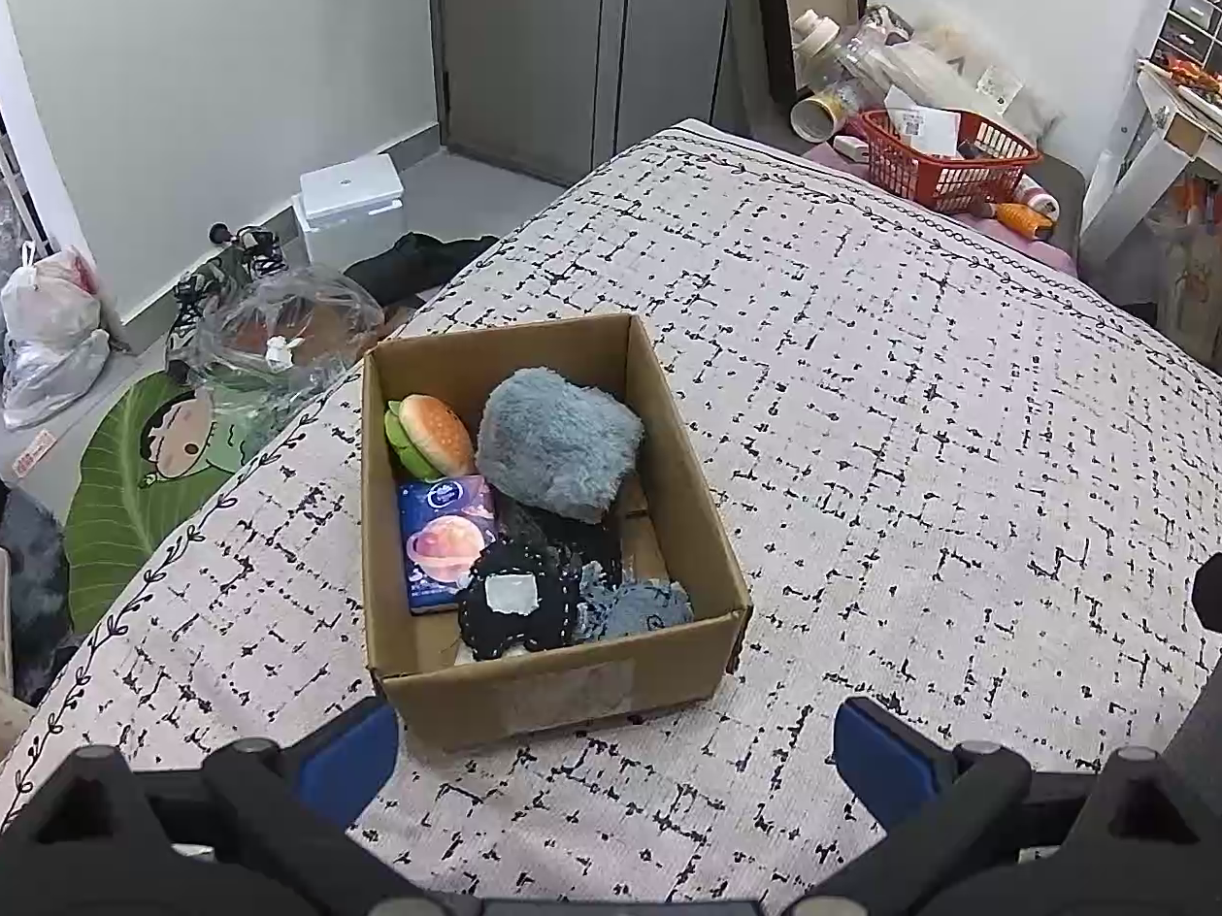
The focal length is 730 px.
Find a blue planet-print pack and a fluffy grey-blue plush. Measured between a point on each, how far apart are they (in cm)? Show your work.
Blue planet-print pack: at (445, 541), depth ≈ 38.3 cm
Fluffy grey-blue plush: at (559, 444), depth ≈ 35.9 cm
Offset in the image plane ≈ 8.0 cm
Depth offset = 38.3 - 35.9 = 2.4 cm
Total distance = √(offset in the image plane² + depth offset²) = √(8.0² + 2.4²) = 8.4 cm
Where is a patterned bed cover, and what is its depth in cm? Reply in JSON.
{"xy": [918, 430], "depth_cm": 48.4}
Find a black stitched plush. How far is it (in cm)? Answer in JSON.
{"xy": [520, 602], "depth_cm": 33.9}
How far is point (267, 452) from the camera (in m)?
0.440
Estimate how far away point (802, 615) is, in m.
0.394
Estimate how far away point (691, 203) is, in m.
0.619
